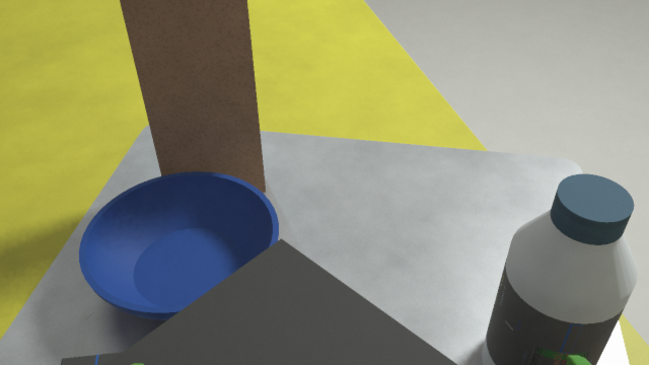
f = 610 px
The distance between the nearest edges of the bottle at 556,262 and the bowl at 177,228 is 12.4 centimetres.
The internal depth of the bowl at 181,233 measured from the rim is 2.9 centimetres.
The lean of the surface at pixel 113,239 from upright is 38°.
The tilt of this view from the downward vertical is 50°.
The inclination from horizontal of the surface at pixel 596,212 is 0°.
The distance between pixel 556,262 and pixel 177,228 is 24.6 centimetres.
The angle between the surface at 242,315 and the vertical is 90°.
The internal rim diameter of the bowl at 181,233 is 10.9 centimetres.
